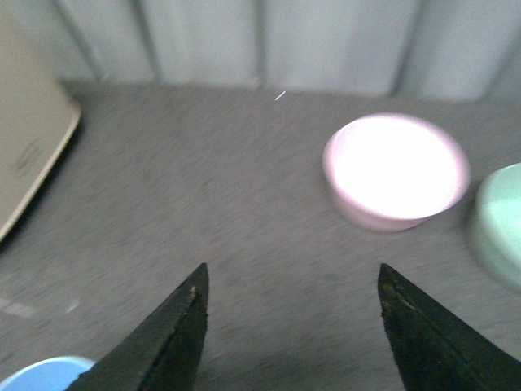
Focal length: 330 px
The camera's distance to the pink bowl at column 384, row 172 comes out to 32.9 cm.
